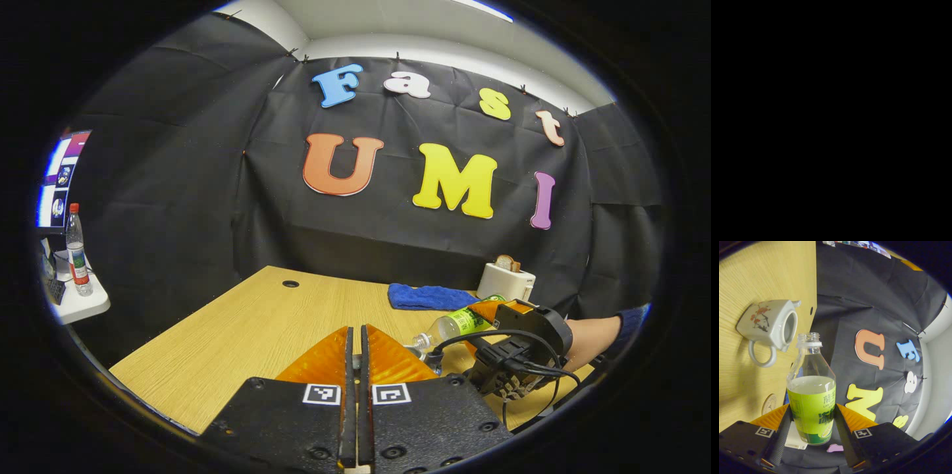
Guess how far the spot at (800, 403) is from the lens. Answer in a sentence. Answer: From where the picture was taken, the spot at (800, 403) is about 9.2 centimetres away.
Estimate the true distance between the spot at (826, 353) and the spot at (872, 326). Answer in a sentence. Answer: Going straight from the spot at (826, 353) to the spot at (872, 326) covers 49.6 centimetres.
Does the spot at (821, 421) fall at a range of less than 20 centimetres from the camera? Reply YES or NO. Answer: YES.
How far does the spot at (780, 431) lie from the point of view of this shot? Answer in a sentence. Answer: In this image, the depth of the spot at (780, 431) is roughly 5.8 centimetres.
